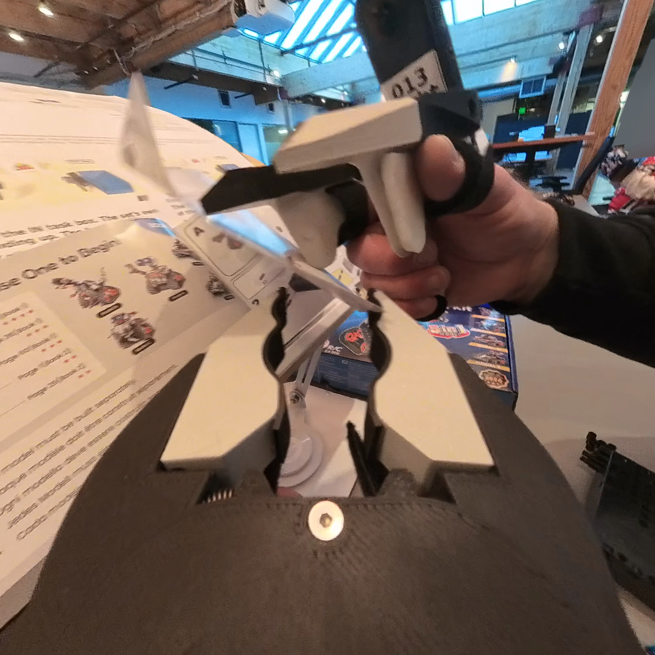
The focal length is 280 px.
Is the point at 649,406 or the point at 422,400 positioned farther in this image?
the point at 649,406

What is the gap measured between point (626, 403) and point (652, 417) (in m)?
0.025

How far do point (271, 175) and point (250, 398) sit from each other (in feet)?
0.368

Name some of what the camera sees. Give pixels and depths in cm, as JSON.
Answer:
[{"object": "lifted page", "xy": [143, 142], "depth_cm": 11.8}, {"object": "booklet", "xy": [224, 248], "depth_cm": 23.8}, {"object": "blue printed box", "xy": [481, 344], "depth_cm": 39.7}, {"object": "black studded plate", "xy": [632, 516], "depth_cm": 23.2}]

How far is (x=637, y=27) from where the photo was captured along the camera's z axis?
7.888ft

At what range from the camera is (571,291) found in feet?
0.650

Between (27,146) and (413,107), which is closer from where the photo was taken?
(413,107)

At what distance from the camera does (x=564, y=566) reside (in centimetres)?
4.8

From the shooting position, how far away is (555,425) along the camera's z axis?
34.4 centimetres

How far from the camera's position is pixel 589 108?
14.649ft

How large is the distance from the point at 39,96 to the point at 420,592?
1.404ft

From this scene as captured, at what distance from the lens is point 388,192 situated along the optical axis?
0.113m

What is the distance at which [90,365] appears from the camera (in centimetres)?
14.0

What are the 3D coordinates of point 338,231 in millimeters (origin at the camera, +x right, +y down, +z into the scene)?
(7, -59, 173)

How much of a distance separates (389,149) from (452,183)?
0.121ft

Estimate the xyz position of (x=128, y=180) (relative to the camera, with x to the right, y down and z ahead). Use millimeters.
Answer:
(-156, -116, 223)

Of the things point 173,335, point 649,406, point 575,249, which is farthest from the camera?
point 649,406

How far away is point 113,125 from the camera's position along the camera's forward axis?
0.256 metres
